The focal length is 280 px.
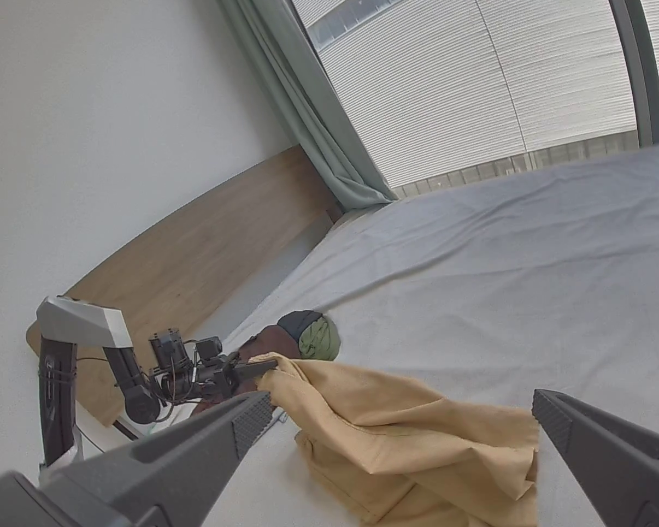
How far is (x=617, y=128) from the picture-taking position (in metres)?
0.699

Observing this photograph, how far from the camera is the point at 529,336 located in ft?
1.313

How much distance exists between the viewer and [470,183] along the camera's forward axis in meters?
1.121

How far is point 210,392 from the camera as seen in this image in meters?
0.436

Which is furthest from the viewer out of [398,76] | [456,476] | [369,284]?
[398,76]

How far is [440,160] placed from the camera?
1.240 m

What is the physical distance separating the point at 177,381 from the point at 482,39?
1.450m

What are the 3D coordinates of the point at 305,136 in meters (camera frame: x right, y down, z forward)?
(-0.141, -0.644, 1.392)

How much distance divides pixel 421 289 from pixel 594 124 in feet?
3.503

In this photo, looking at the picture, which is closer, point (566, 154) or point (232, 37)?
point (566, 154)

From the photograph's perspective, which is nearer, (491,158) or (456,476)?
(456,476)

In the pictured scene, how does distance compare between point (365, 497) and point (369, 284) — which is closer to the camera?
point (365, 497)

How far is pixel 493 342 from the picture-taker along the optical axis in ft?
1.451

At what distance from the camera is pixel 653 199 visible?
40.5 cm

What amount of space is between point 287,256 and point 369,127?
2.505ft

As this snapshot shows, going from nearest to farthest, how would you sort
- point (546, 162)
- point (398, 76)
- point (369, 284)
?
1. point (369, 284)
2. point (546, 162)
3. point (398, 76)

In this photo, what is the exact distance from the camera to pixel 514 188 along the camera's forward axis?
2.844ft

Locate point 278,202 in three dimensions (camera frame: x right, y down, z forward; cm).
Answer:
(-25.3, -29.5, 139.1)

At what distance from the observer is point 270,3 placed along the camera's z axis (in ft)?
3.524

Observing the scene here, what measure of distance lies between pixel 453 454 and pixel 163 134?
4.556ft

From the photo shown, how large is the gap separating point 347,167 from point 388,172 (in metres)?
0.215

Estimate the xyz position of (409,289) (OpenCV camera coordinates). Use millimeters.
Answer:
(208, 70, 723)

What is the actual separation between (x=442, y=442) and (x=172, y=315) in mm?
1005
